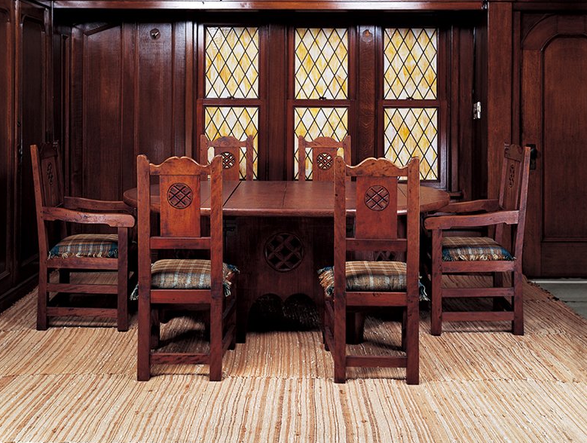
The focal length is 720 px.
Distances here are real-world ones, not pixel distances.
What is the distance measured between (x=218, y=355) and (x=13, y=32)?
107 inches

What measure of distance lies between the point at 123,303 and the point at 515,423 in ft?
7.06

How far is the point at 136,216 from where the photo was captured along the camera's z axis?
14.2 ft

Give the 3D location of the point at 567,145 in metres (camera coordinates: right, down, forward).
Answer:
(2.03, -0.56, 5.30)

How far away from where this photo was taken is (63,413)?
2.75m

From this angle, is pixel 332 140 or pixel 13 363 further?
pixel 332 140

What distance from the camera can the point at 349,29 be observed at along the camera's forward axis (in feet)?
18.2

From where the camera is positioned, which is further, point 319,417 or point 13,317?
point 13,317

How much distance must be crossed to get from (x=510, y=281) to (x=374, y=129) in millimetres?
1543

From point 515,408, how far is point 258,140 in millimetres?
3309

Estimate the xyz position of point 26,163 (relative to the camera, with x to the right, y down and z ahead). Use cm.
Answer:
(-178, -38, 476)

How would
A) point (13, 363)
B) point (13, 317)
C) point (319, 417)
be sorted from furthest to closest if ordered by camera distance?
point (13, 317) → point (13, 363) → point (319, 417)

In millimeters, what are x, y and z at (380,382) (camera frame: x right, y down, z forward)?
(377, 700, 3122)

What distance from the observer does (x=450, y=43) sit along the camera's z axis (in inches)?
219

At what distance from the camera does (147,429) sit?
2.62m

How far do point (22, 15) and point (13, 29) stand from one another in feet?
0.60

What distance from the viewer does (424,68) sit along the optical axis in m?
5.61

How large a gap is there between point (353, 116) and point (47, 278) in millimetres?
2705

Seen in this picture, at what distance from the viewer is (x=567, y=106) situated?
527 centimetres

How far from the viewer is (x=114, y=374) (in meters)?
3.20

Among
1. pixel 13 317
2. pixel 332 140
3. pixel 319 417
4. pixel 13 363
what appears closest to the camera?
pixel 319 417

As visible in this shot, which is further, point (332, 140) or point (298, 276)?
point (332, 140)

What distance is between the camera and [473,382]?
10.3 feet
